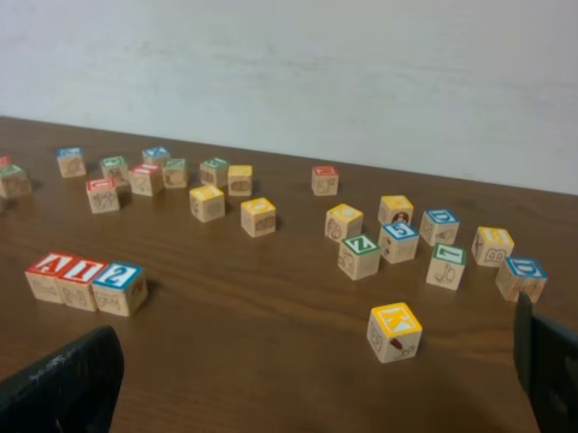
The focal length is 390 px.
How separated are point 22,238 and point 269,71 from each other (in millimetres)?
385

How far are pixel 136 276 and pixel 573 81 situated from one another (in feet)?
1.875

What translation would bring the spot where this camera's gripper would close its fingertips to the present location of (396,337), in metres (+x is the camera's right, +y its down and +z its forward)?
(0.074, 0.054, 0.188)

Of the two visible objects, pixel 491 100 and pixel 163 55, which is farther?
pixel 163 55

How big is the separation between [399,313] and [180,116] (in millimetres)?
512

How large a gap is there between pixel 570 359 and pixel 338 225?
35.0 cm

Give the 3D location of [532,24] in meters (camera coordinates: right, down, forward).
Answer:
(0.308, -0.243, 0.471)

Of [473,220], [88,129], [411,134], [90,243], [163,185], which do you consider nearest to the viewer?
[90,243]

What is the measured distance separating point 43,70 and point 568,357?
2.709 feet

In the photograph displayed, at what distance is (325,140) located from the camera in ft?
2.021

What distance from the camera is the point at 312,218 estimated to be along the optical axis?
0.476 meters

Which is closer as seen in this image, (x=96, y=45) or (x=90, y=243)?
(x=90, y=243)

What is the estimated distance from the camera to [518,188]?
56.9 cm

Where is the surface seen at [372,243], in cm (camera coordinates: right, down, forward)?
(8.2, 2.7, 38.0)

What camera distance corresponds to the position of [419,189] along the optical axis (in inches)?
21.83

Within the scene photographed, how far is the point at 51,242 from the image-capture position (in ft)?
1.379

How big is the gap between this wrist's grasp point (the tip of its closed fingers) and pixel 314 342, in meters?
0.229

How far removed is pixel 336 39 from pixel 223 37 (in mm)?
169

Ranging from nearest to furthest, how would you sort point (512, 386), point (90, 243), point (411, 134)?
point (512, 386) → point (90, 243) → point (411, 134)

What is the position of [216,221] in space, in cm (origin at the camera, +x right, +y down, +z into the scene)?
(-8.4, 0.6, 46.1)

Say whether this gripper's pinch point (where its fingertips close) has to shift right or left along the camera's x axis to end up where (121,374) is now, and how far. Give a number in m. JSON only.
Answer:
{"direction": "left", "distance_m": 0.046}

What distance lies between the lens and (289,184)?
1.807 ft

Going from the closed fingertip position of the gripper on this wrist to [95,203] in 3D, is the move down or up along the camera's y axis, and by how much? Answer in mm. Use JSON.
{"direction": "up", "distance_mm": 49}

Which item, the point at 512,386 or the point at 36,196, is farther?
the point at 36,196

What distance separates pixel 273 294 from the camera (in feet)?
1.184

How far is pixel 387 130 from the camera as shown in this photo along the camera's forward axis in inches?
22.97

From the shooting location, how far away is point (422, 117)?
561 millimetres
